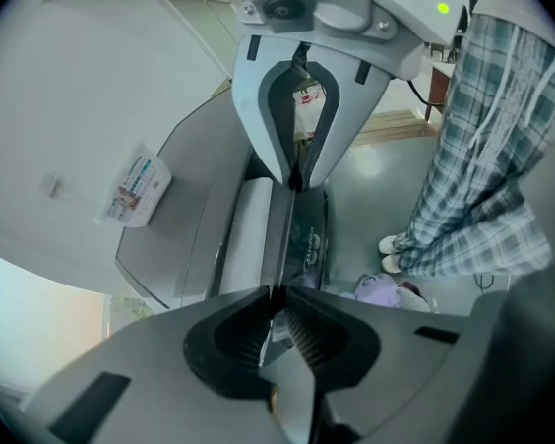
**Question:** please estimate depth for the drawer at (256, 240)
1: 0.280 metres
2: 0.136 metres
**Answer:** 2

**Question:** please estimate depth for the surface at (183, 301)
1: 0.053 metres
2: 0.140 metres
3: 0.086 metres
4: 0.229 metres
**Answer:** 2

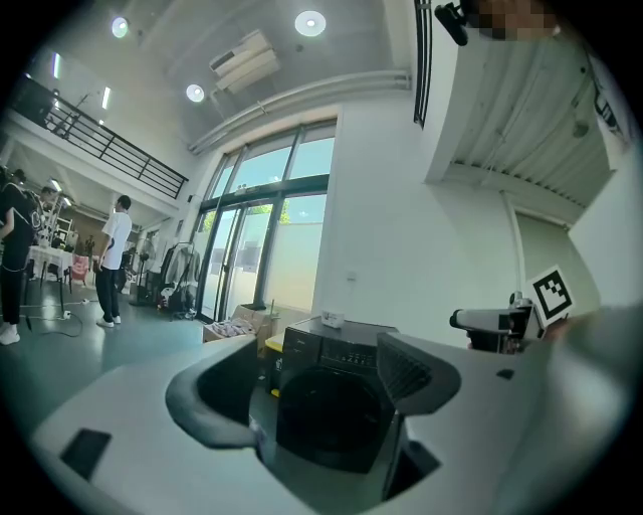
**Question:** please estimate depth for the surface at (327, 213)
1: 3.114 metres
2: 0.944 metres
3: 1.714 metres
**Answer:** 3

**Question:** please estimate depth for the surface at (319, 231)
1: 0.703 metres
2: 3.410 metres
3: 1.190 metres
4: 2.014 metres
**Answer:** 4

